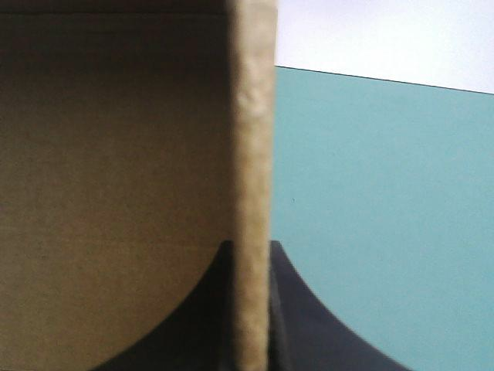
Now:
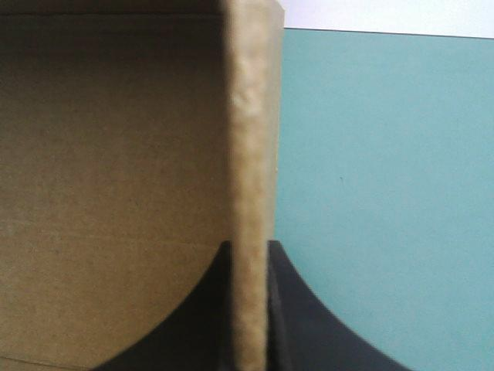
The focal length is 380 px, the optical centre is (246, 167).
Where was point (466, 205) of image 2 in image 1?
[394, 228]
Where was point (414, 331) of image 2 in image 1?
hidden
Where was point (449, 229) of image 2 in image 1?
[380, 249]
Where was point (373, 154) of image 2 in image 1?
[318, 181]
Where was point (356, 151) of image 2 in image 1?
[303, 177]
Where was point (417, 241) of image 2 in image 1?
[352, 259]
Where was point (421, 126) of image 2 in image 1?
[358, 159]
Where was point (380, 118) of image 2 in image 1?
[325, 150]
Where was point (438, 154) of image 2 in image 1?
[372, 184]
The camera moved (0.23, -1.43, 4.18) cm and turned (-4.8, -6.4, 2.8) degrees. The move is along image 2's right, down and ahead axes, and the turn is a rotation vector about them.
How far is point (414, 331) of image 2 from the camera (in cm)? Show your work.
Same point in image 1: hidden, so can't triangulate
Estimated depth ≈ 37.4 cm
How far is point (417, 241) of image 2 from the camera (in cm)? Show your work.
Same point in image 1: (352, 259)
Lens distortion: small
With the camera's turn undone = (352, 259) rotated by (4.8, 6.4, -2.8) degrees = (401, 222)
Parallax in y = 222 - 241 = -19 px
Pixels from centre = 222 - 167 = 55 px
Depth = (focal length · move down - pixels from centre · move ahead) / parallax = (380 · (-1.43) - 55 · 4.18) / (-19) = (-543.4 - 229.9) / (-19) = -773.3 / (-19) = 40.7 cm
